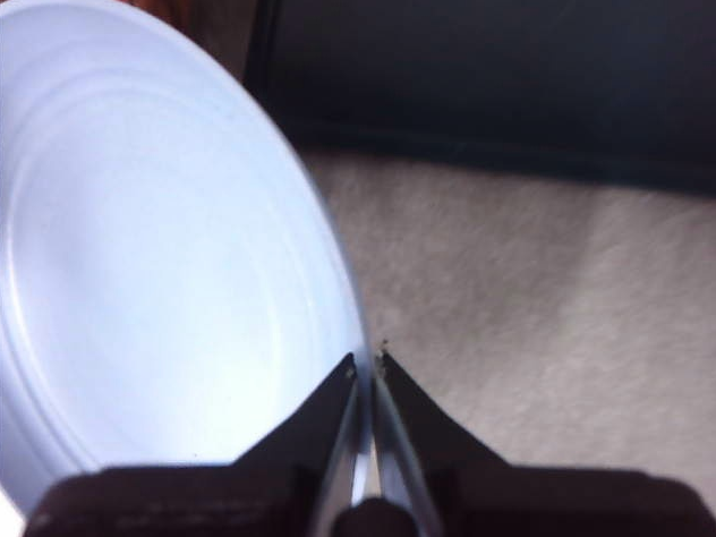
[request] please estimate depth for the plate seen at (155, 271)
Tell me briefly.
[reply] 169 mm.
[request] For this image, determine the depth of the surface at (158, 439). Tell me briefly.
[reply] 184 mm from the camera.
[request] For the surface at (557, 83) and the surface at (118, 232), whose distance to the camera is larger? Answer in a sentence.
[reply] That's the surface at (557, 83).
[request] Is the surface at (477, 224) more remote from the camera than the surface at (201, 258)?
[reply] Yes.
